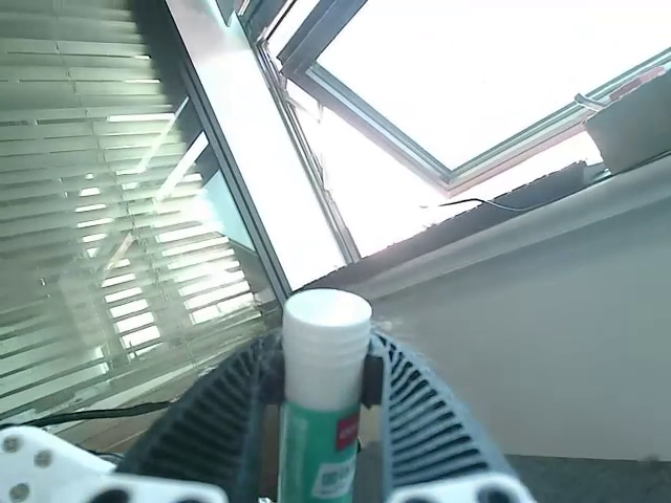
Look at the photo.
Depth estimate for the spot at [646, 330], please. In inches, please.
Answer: 17.3 in
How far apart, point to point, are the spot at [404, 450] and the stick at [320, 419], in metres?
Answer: 0.035 m
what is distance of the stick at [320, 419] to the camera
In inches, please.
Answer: 4.6 in
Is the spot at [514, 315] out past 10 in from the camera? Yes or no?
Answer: yes
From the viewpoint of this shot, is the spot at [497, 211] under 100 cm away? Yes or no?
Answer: yes
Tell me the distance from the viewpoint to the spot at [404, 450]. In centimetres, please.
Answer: 8.6 cm
